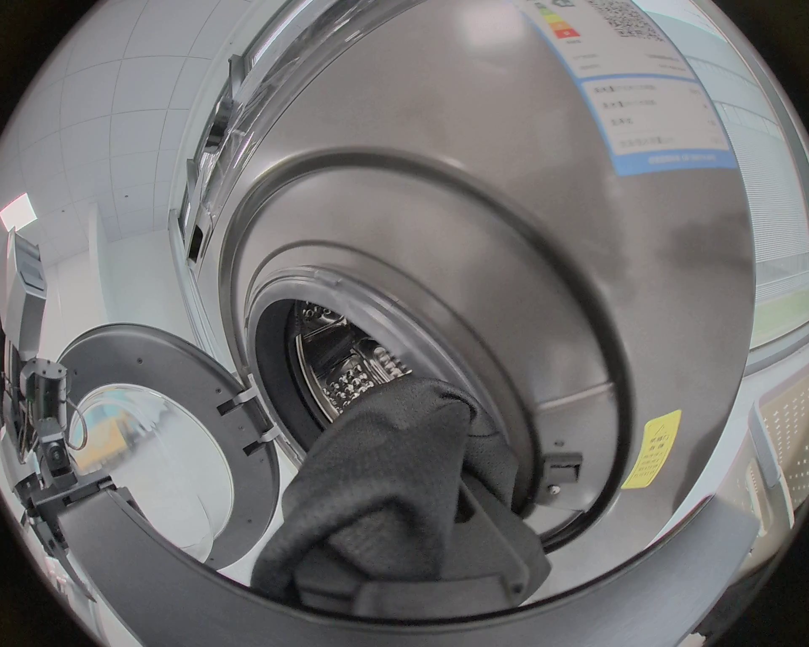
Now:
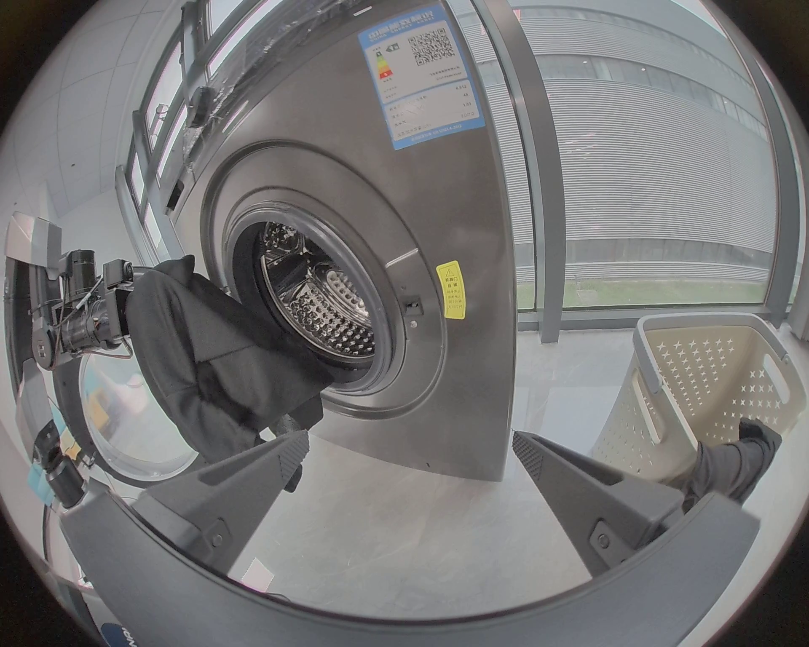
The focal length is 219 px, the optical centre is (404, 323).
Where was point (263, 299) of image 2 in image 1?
[295, 386]
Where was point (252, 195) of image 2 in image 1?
[283, 253]
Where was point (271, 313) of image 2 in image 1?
[303, 401]
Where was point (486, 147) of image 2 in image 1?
moved
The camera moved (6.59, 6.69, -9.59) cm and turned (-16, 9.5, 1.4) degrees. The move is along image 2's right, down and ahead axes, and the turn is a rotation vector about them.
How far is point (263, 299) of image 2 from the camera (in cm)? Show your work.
In image 1: (295, 386)
Lens distortion: too large to triangulate
Depth by eye ≈ 39.7 cm
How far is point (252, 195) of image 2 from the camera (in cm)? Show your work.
In image 1: (283, 253)
Lens distortion: too large to triangulate
Depth by eye ≈ 20.8 cm
